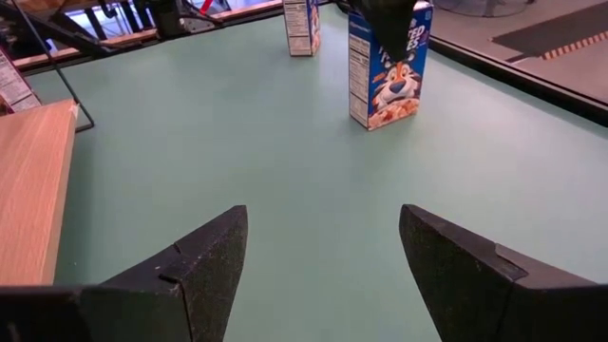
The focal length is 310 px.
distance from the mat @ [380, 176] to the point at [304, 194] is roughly 78mm
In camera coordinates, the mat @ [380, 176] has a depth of 314mm.
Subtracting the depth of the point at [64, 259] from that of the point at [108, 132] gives 149mm.
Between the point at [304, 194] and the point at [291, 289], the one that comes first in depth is the point at [291, 289].
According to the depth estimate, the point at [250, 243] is 270mm from the camera.
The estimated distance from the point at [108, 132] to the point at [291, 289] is 349mm.
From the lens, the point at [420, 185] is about 299mm away.
